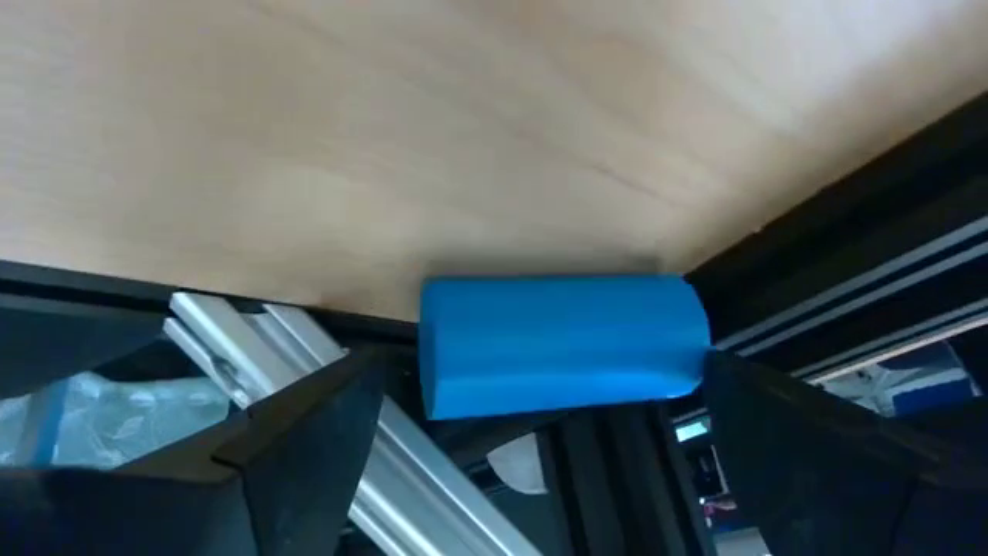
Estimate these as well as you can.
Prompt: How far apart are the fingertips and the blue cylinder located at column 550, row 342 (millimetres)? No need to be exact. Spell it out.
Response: eight millimetres

